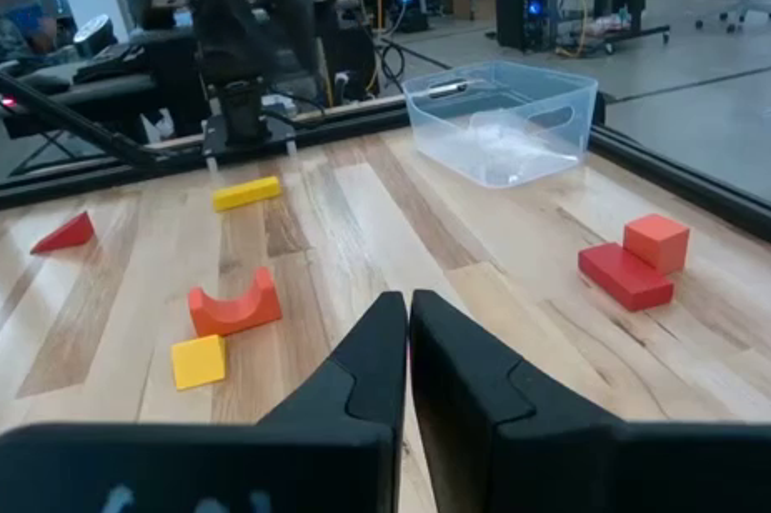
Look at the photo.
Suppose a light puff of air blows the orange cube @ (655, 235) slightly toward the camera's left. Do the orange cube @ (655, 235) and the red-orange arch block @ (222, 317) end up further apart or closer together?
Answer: Closer together.
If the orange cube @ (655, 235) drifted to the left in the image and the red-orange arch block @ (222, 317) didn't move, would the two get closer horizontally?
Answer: Yes.
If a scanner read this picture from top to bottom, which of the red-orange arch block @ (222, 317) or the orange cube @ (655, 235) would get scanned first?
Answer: The orange cube.
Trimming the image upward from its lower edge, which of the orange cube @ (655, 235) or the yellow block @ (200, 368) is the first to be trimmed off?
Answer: The yellow block.
